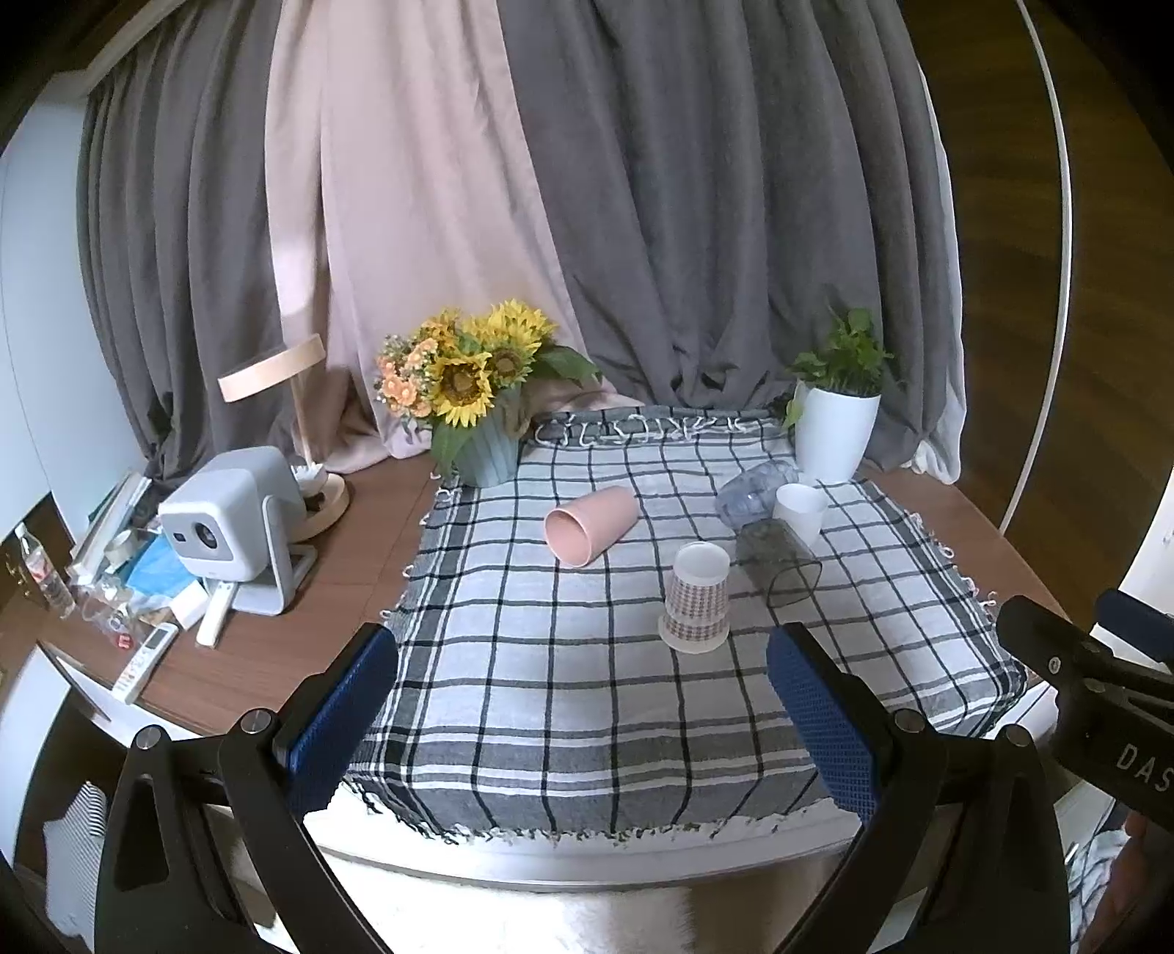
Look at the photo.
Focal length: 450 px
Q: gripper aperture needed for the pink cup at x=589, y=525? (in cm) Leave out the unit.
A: 6.7
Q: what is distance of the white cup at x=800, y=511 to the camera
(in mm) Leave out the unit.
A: 499
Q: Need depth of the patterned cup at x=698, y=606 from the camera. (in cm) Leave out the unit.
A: 38.4
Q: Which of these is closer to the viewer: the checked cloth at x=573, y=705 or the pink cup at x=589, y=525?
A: checked cloth
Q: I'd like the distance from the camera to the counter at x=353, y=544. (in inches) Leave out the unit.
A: 23.5
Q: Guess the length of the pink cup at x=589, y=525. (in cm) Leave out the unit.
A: 12.3
